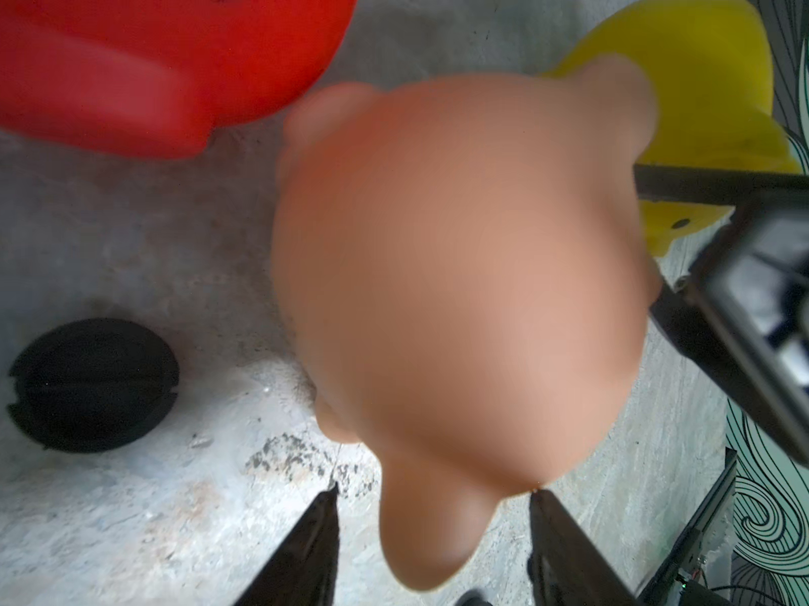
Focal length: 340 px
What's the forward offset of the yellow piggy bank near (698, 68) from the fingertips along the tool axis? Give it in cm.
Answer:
11.5 centimetres or so.
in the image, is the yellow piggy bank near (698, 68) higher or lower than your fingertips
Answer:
In the image, the yellow piggy bank near (698, 68) appears higher than the fingertips.
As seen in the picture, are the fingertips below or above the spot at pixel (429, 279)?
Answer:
The fingertips appear below the spot at pixel (429, 279) in the picture.
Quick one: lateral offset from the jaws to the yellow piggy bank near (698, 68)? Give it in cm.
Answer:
It comes to 11.8 centimetres to the right.
